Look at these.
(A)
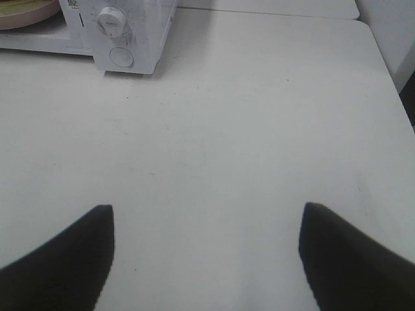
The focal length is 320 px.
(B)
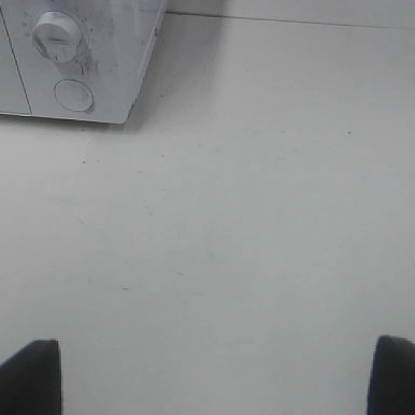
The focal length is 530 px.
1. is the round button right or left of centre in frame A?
left
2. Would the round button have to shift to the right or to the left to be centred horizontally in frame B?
right
